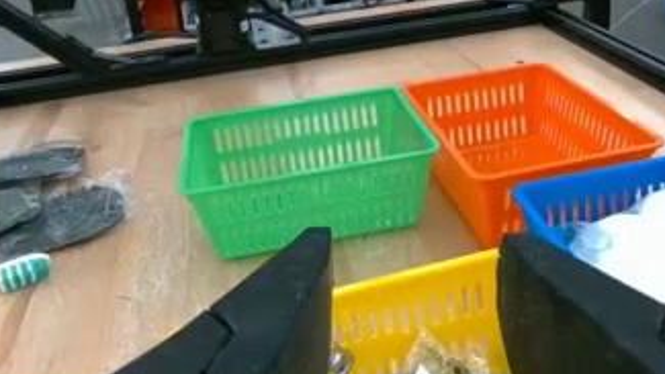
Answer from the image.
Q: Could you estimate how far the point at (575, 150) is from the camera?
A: about 44.0 cm
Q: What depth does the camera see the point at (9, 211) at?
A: about 44.9 cm
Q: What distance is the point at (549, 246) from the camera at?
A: about 9.8 cm
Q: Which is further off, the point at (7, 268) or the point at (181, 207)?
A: the point at (181, 207)
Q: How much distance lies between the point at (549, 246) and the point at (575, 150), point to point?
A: about 36.8 cm
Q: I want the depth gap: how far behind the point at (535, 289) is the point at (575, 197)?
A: about 24.8 cm
